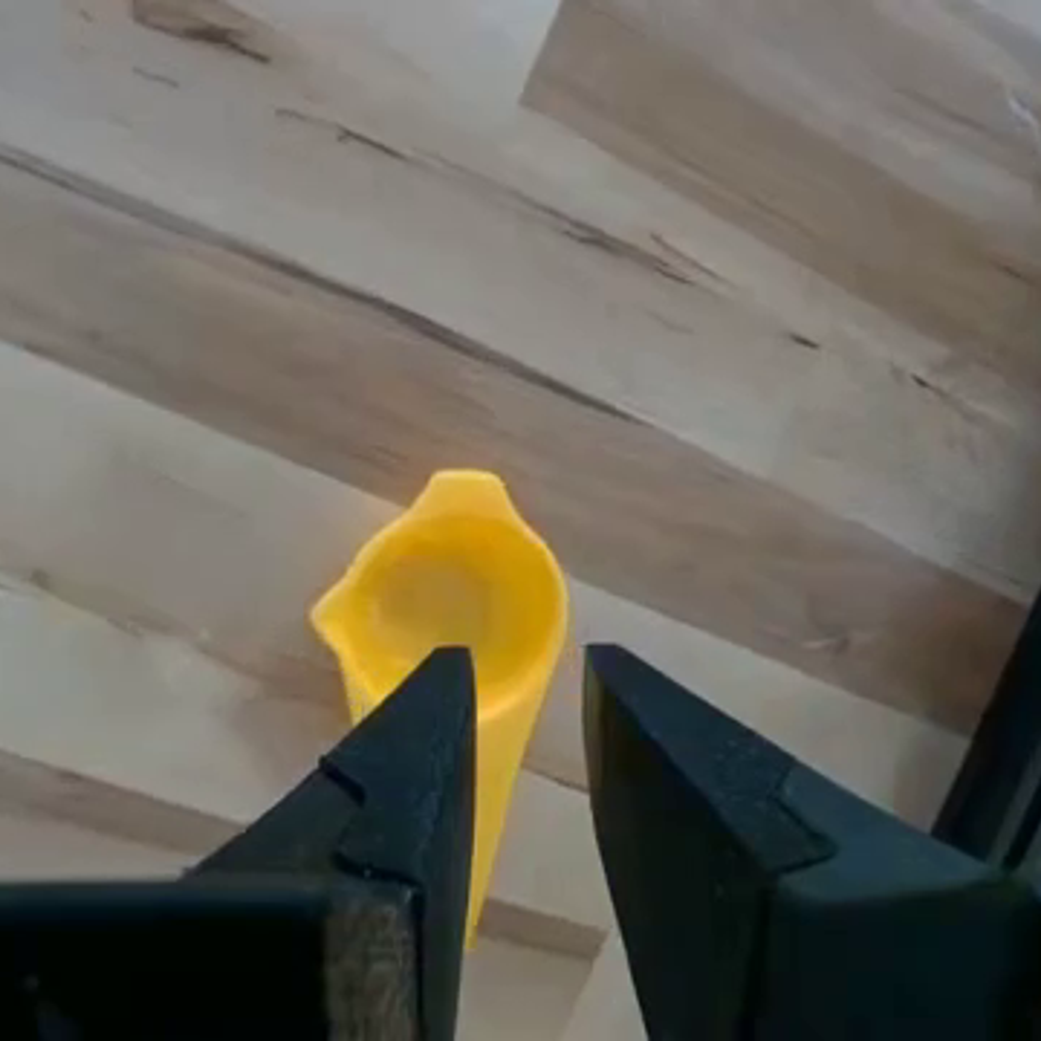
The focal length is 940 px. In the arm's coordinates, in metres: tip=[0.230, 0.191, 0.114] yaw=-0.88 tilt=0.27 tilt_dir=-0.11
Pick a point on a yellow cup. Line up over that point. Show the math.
Yellow cup: pixel (452, 582)
Going straight down, the gripper lands at: (401, 525)
Gap right in the image ≈ 0.013 m
Gap up in the image ≈ -0.014 m
Image right, in the arm's axes = (cos(yaw), sin(yaw)) = (cos(-0.88), sin(-0.88)) = (0.637, -0.771)
Image up, in the arm's axes = (-sin(yaw), cos(yaw)) = (0.771, 0.637)
Move = gap right × image right + gap up × image up = 0.013 × (0.637, -0.771) + (-0.014) × (0.771, 0.637) = (-0.003, -0.019) m
Target = tip + move = (0.230, 0.191) + (-0.003, -0.019) = (0.227, 0.172) m
Distance to move = √((-0.003)² + (-0.019)²) = 0.019 m
Lined up to begin with (within 0.02 m)? 0.019 < 0.02, so yes
